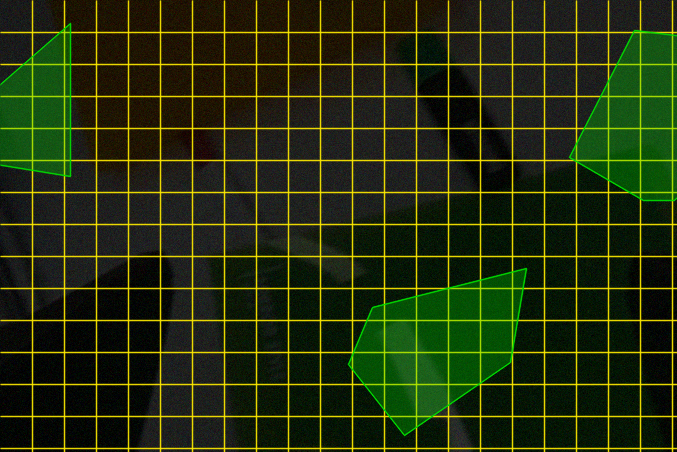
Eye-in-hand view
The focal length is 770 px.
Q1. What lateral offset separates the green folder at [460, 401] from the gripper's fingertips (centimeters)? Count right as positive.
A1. +2.8

